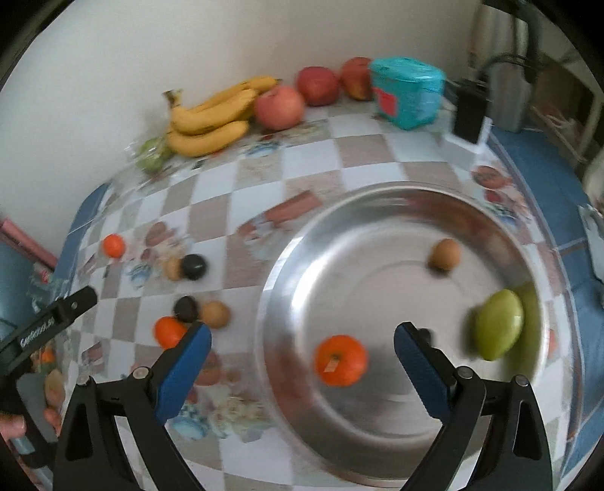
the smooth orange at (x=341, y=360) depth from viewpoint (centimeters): 14
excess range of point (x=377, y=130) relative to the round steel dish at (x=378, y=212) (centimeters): 7
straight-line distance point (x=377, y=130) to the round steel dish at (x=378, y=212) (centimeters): 15
